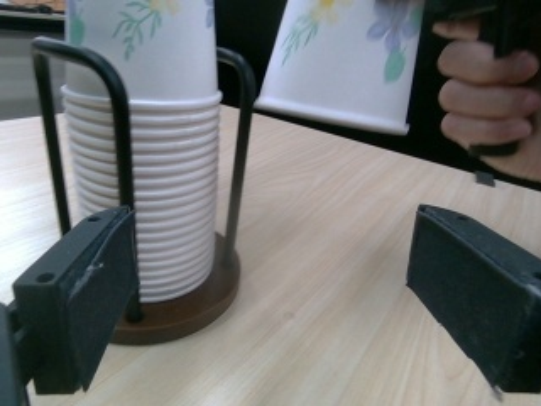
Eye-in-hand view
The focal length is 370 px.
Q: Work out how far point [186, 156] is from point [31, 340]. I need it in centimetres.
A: About 11.0 cm.
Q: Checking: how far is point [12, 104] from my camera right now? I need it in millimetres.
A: About 1365 mm from the camera.
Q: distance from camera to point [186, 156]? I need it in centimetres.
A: Point [186, 156] sits about 15.8 cm away.
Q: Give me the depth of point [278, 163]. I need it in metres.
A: Roughly 0.428 m.
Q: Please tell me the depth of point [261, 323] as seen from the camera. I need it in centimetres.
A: Roughly 19.7 cm.
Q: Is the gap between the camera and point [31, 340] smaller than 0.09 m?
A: Yes.
